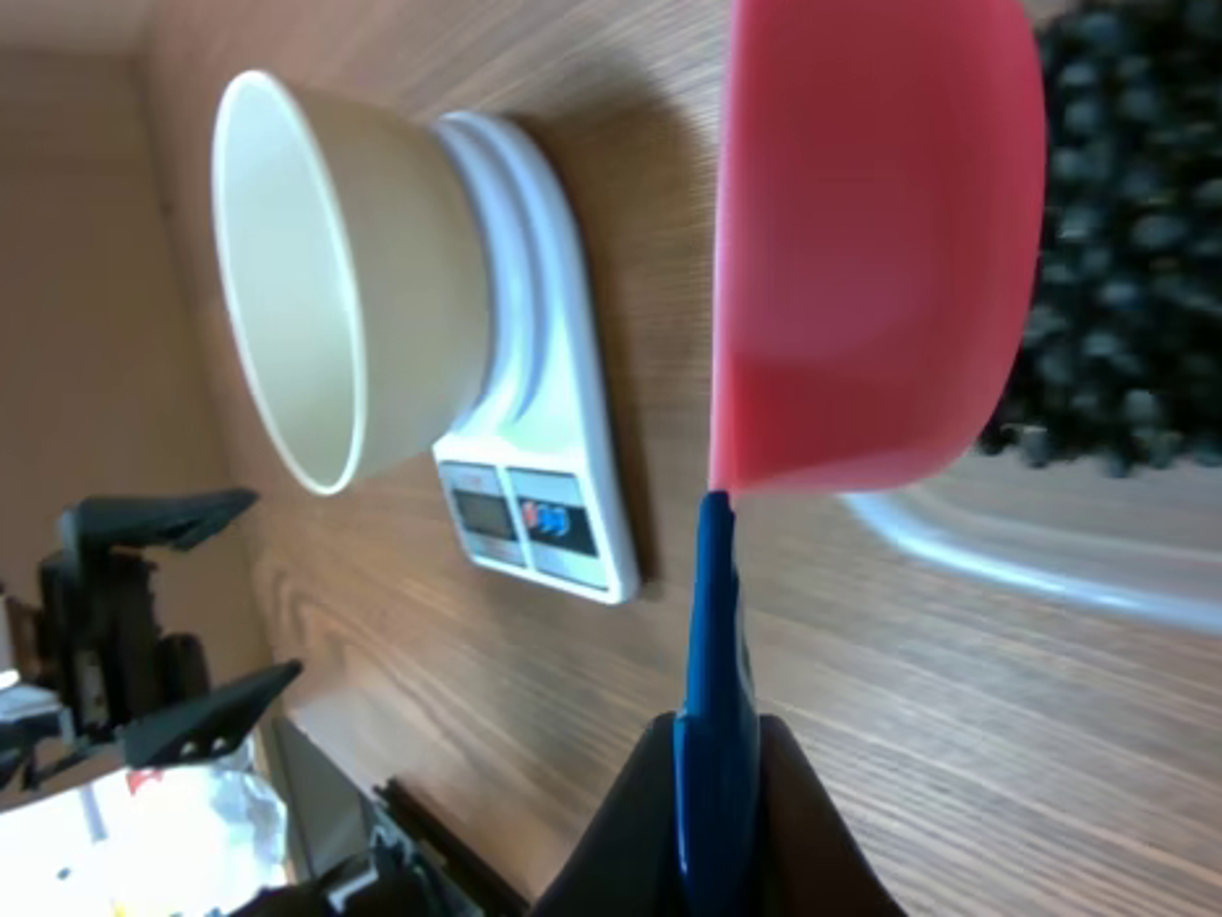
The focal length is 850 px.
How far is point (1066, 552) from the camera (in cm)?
22.0
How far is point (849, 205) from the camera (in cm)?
10.1
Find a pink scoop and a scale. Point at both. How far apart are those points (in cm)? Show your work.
Pink scoop: at (883, 111), depth ≈ 10.0 cm
Scale: at (526, 455), depth ≈ 38.5 cm
Gap across the image ≈ 11.7 cm
Depth gap = 38.5 - 10.0 = 28.5 cm
Straight-line distance = √(gap across the image² + depth gap²) = √(11.7² + 28.5²) = 30.8 cm
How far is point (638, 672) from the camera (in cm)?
39.9
